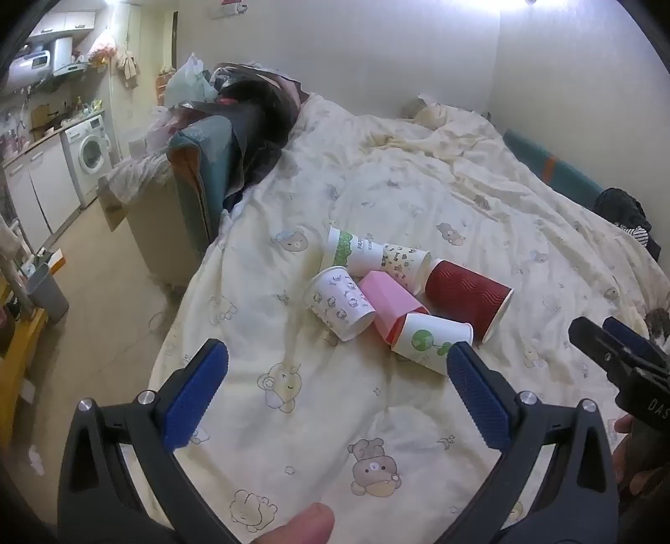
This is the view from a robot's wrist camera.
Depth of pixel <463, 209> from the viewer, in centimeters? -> about 61.0 centimeters
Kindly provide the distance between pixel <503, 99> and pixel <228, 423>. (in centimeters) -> about 200.4 centimeters
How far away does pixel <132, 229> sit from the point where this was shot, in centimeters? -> about 66.4 centimeters
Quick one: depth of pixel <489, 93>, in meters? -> about 1.260 meters
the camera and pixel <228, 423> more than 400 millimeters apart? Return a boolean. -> false
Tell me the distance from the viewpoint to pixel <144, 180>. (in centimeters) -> about 52.0 centimeters
